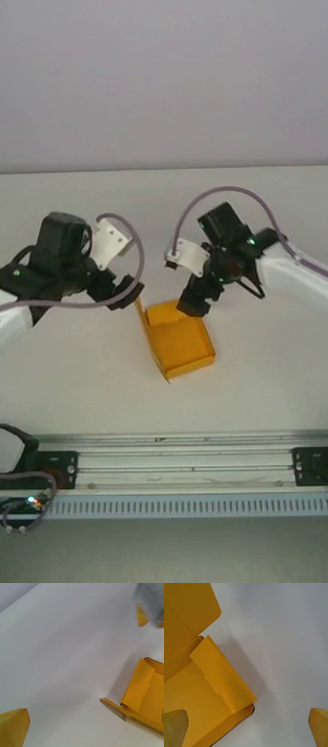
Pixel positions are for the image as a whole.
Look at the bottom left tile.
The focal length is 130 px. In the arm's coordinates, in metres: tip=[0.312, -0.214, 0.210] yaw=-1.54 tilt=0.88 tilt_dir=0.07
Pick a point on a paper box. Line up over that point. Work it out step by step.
Paper box: pixel (160, 692)
Spot straight below the gripper: (98, 721)
Gap right in the picture ≈ 0.131 m
Gap up in the picture ≈ 0.055 m
Picture right, in the arm's axes = (cos(yaw), sin(yaw)) = (cos(-1.54), sin(-1.54)) = (0.031, -1.000)
Picture up, in the arm's axes = (-sin(yaw), cos(yaw)) = (1.000, 0.031)
Move = gap right × picture right + gap up × picture up = 0.131 × (0.031, -1.000) + 0.055 × (1.000, 0.031) = (0.059, -0.129) m
Goal = tip + move = (0.312, -0.214) + (0.059, -0.129) = (0.371, -0.343) m
Distance to move = √(0.059² + (-0.129)²) = 0.142 m
Lined up before moving (within 0.02 m)? 0.142 ≥ 0.02, so no
